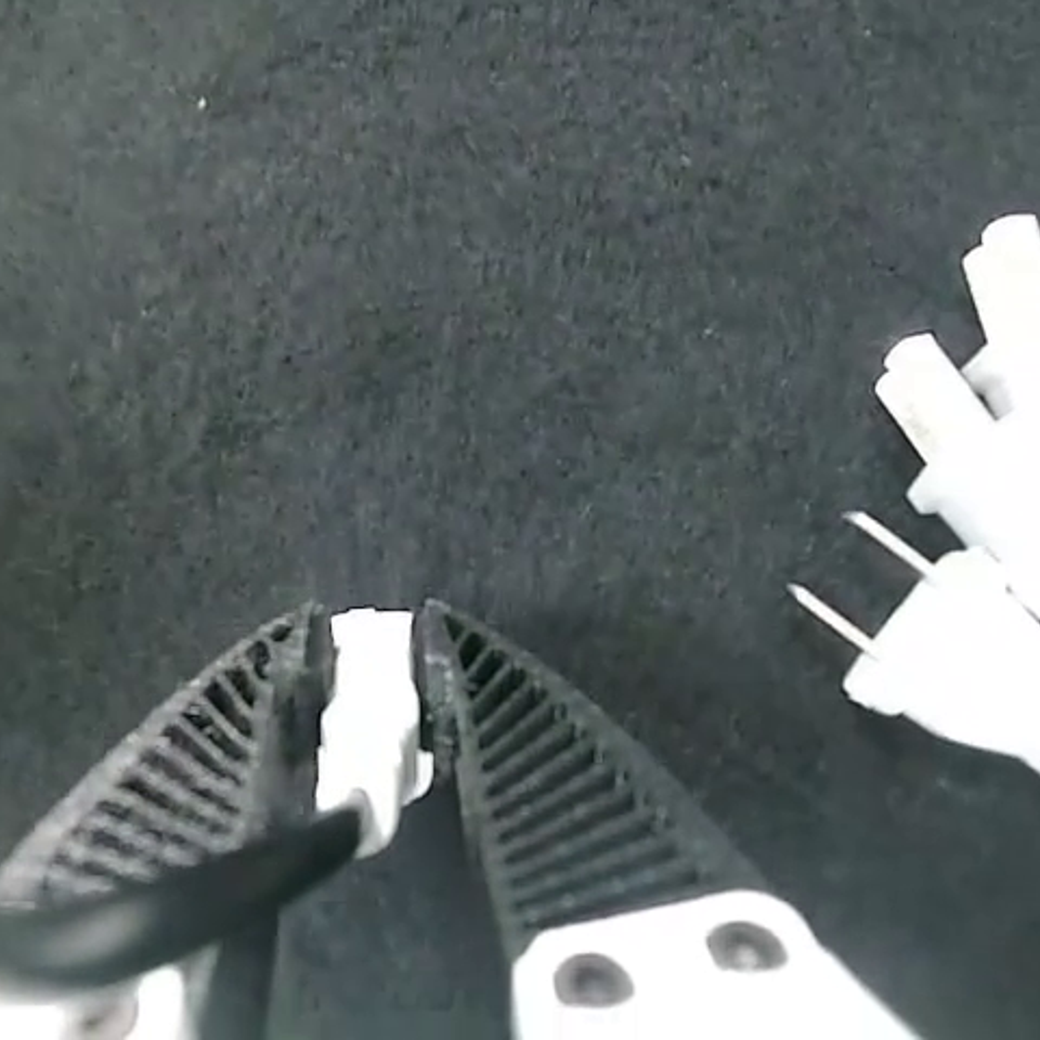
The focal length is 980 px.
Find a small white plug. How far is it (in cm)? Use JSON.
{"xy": [371, 716], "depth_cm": 11.5}
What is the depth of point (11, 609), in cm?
14.6
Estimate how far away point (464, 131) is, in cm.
15.3
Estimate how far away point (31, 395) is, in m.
0.15
